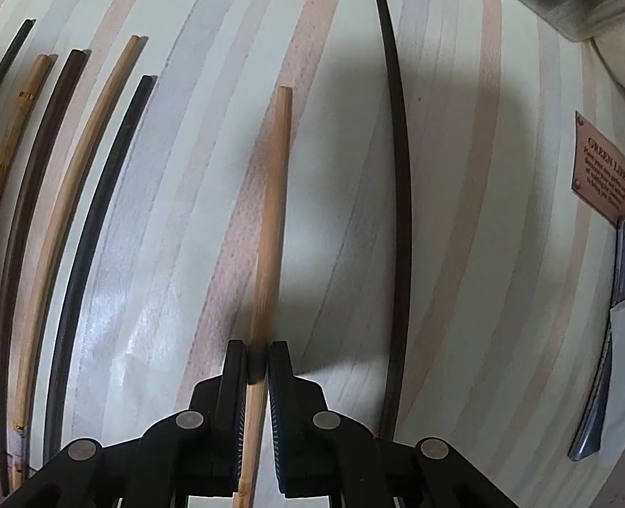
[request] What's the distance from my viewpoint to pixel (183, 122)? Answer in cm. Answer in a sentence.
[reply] As far as I can tell, pixel (183, 122) is 11.2 centimetres from the camera.
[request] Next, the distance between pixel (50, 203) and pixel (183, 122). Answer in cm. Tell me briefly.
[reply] The estimated distance from pixel (183, 122) to pixel (50, 203) is 6.1 centimetres.
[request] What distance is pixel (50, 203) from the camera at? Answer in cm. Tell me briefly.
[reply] The distance from the camera to pixel (50, 203) is 10.6 centimetres.
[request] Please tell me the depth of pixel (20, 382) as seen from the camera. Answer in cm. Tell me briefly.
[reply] Pixel (20, 382) sits 10.7 centimetres from the camera.
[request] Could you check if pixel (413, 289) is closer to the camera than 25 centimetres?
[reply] Yep
